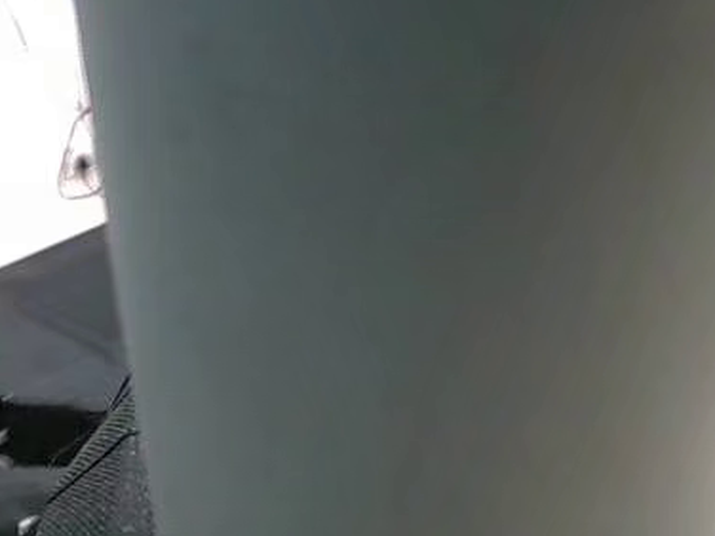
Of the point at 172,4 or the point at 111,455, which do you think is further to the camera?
the point at 111,455

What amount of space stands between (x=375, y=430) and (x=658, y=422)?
16 mm

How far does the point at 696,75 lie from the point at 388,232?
0.016m

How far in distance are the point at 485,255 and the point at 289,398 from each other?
0.015 m

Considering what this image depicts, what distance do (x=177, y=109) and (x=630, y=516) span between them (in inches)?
1.45

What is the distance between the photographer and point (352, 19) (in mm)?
37

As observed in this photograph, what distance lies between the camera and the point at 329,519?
0.051 m

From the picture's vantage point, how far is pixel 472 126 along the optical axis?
38 millimetres

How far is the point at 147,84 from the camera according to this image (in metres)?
0.043

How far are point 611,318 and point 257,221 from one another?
2.0cm

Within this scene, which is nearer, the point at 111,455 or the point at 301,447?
the point at 301,447

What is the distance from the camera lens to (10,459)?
0.266 meters

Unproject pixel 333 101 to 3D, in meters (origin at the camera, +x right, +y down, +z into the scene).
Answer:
(-0.001, -0.008, 0.039)

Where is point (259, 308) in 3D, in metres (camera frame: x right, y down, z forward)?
(-0.006, 0.002, 0.045)

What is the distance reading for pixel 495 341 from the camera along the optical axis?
43 millimetres

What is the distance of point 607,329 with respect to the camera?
43 millimetres

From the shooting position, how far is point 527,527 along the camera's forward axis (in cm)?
4.9

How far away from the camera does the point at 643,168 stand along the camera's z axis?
39 mm

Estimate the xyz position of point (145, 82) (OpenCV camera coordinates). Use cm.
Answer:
(-1.2, -1.1, 4.3)
